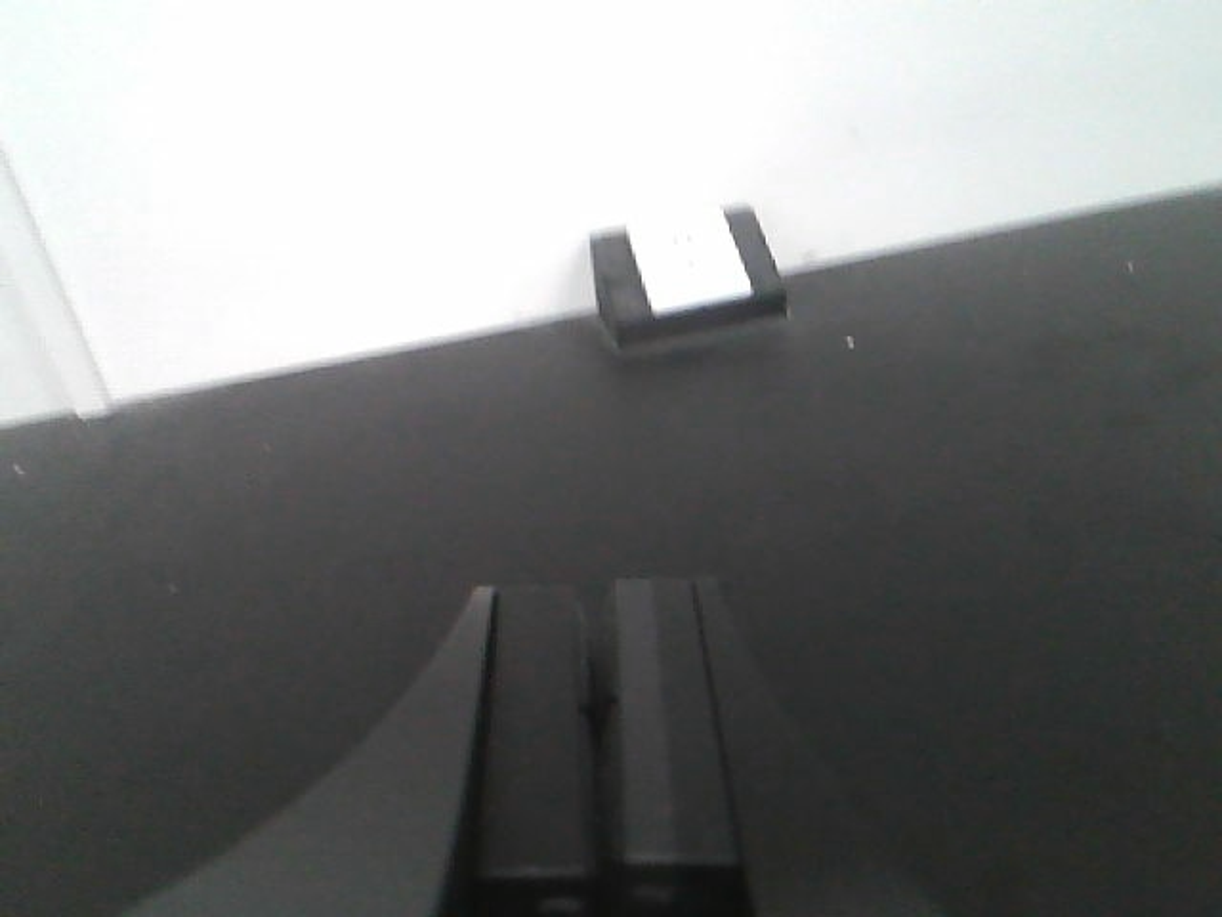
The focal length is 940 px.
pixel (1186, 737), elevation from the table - 0 mm
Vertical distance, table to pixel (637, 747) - 268 mm
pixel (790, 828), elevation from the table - 272 mm
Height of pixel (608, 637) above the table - 265 mm
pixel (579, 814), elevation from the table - 269 mm
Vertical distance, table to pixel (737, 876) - 272 mm
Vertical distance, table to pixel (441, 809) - 277 mm
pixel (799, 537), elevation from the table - 0 mm
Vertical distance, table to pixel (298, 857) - 280 mm
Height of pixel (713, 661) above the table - 265 mm
